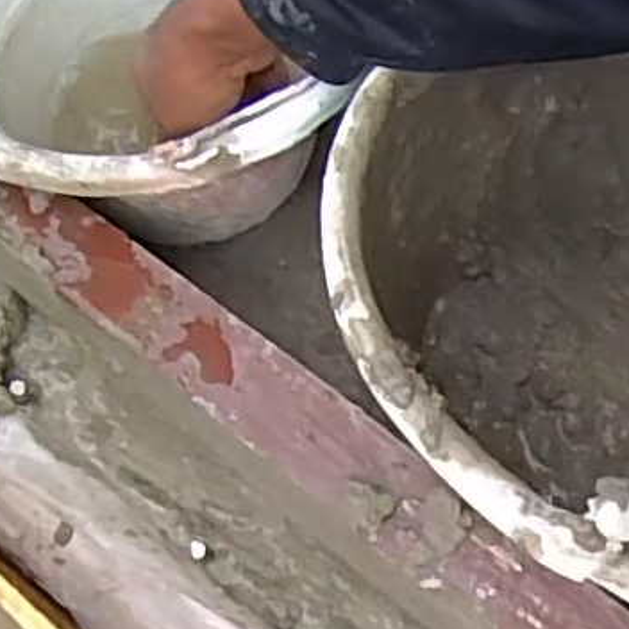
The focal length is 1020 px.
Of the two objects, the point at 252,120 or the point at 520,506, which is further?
the point at 252,120

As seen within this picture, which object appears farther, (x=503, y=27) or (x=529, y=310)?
(x=529, y=310)

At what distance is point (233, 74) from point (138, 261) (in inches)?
4.48

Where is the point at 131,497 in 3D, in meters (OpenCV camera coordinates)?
(-0.101, 0.101, 0.578)

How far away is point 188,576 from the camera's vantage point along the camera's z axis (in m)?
0.55

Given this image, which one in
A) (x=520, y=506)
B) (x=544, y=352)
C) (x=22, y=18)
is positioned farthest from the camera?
(x=22, y=18)

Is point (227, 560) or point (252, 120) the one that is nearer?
point (252, 120)

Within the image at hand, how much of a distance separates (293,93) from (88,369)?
0.22 m

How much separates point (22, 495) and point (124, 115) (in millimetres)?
244

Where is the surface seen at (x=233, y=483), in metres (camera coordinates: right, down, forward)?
(-0.045, 0.094, 0.583)

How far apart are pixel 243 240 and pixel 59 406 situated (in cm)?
14.9

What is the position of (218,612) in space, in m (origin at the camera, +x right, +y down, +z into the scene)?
(-0.049, 0.151, 0.536)

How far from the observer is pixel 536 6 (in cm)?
33.7

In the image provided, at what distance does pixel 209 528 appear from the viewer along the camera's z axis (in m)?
0.57

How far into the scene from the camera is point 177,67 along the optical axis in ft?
1.71

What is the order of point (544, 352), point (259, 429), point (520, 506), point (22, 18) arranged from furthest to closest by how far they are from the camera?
point (22, 18) → point (544, 352) → point (259, 429) → point (520, 506)

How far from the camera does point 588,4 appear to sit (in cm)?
32.3

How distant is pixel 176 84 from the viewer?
0.53 m

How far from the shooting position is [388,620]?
0.54 metres

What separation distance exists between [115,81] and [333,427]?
313mm

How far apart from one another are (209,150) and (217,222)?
0.14m

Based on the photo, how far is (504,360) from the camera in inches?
21.19

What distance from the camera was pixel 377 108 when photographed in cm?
42.2
